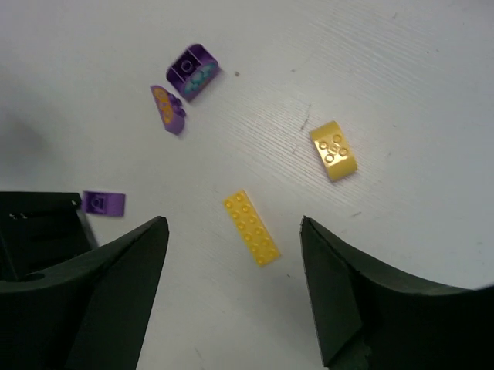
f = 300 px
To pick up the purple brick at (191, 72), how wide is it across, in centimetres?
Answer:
6.1 cm or so.
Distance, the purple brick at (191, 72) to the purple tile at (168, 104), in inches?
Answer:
Close to 1.9 in.
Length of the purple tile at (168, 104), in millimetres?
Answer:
Probably 61 mm.
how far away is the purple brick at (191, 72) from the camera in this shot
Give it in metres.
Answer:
Somewhere near 0.373 m.
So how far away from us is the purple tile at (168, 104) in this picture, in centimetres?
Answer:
Depth: 38.5 cm.
